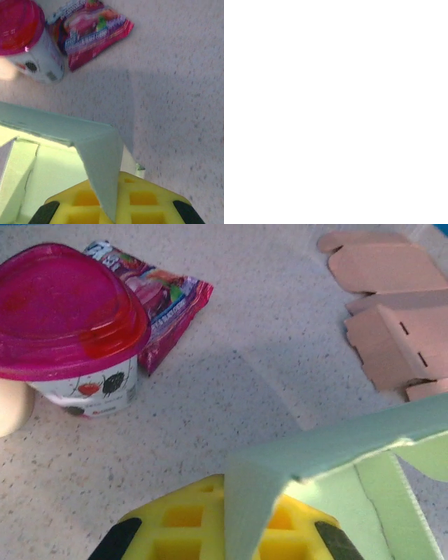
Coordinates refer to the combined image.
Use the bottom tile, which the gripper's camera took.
Query: The pink snack packet near column 164, row 298 closer than the pink-lidded yoghurt cup near column 67, row 315? Reply YES or NO.
Result: NO
Query: What's the camera depth reading for point column 341, row 408, in centimetres?
Result: 28.3 centimeters
Query: Distance of point column 63, row 548 from the lens, in centimetres?
Result: 18.8 centimeters
